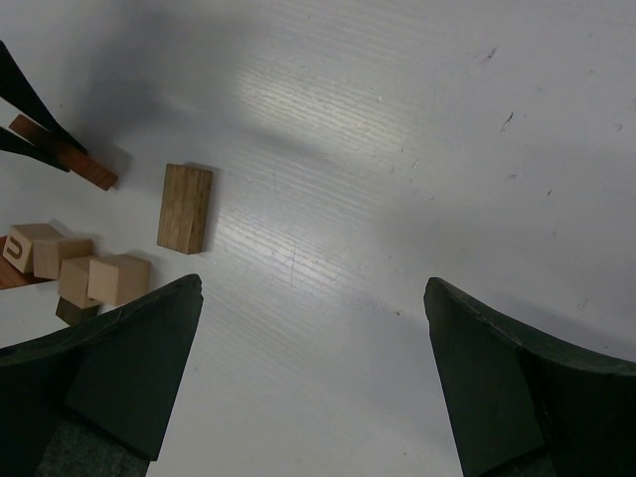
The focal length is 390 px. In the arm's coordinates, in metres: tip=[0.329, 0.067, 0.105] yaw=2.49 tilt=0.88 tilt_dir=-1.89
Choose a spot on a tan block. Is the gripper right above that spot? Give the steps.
Tan block: at (18, 247)
Where the gripper would land: (375, 258)
Error right in the image ≈ -0.286 m
Error up in the image ≈ 0.001 m
Image right, in the arm's axes = (cos(yaw), sin(yaw)) = (cos(2.49), sin(2.49)) = (-0.795, 0.606)
Image up, in the arm's axes = (-sin(yaw), cos(yaw)) = (-0.606, -0.795)
Move = error right × image right + error up × image up = -0.286 × (-0.795, 0.606) + 0.001 × (-0.606, -0.795) = (0.227, -0.174) m
Target = tip + move = (0.329, 0.067) + (0.227, -0.174) = (0.556, -0.107) m
Distance to move = √(0.227² + (-0.174)²) = 0.286 m
Lined up (within 0.02 m)? 0.286 ≥ 0.02, so no
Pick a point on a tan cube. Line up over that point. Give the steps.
Tan cube: at (74, 273)
Where the gripper would land: (375, 258)
Error right in the image ≈ -0.223 m
Error up in the image ≈ -0.017 m
Image right, in the arm's axes = (cos(yaw), sin(yaw)) = (cos(2.49), sin(2.49)) = (-0.795, 0.606)
Image up, in the arm's axes = (-sin(yaw), cos(yaw)) = (-0.606, -0.795)
Move = error right × image right + error up × image up = -0.223 × (-0.795, 0.606) + (-0.017) × (-0.606, -0.795) = (0.188, -0.122) m
Target = tip + move = (0.329, 0.067) + (0.188, -0.122) = (0.517, -0.055) m
Distance to move = √(0.188² + (-0.122)²) = 0.224 m
Already lined up (within 0.02 m)? 0.224 ≥ 0.02, so no
